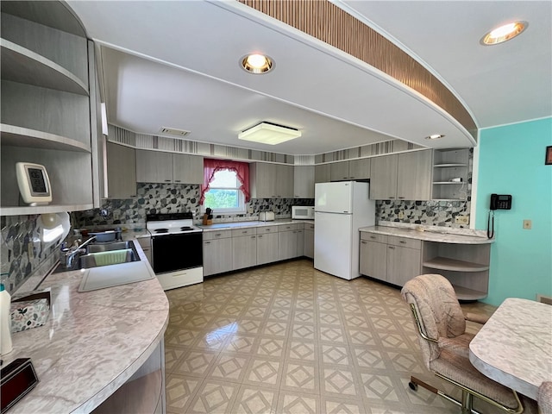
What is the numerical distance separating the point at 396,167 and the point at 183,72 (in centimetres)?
333

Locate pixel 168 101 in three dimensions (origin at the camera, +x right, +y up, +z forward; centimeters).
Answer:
(-106, 104, 228)

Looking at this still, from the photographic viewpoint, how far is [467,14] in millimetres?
1170

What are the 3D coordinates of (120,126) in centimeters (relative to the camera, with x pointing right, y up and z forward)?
(-209, 108, 310)

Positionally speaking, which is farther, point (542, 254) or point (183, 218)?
point (183, 218)

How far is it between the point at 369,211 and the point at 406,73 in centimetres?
289

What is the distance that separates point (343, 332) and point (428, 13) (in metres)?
2.64

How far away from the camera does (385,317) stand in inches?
108

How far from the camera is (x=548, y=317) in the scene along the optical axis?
1.40 m

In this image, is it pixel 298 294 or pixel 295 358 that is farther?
pixel 298 294

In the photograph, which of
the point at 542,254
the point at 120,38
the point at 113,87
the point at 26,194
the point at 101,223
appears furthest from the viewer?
the point at 101,223

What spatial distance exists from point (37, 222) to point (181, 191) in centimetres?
249

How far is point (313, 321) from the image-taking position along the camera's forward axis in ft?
8.74

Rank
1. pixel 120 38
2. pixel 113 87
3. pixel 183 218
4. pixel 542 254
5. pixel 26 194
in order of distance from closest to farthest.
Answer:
pixel 26 194, pixel 120 38, pixel 113 87, pixel 542 254, pixel 183 218

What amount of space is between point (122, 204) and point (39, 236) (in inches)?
79.4

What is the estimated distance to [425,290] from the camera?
1578 mm

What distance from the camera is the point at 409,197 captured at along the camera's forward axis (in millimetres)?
3586

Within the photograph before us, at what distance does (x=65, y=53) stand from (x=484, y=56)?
2.40 m

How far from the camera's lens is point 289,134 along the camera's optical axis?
10.0ft

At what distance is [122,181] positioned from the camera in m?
3.14

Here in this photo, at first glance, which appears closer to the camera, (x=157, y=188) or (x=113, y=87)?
(x=113, y=87)

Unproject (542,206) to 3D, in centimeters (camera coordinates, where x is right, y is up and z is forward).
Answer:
(314, 1, 271)

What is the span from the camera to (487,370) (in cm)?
102
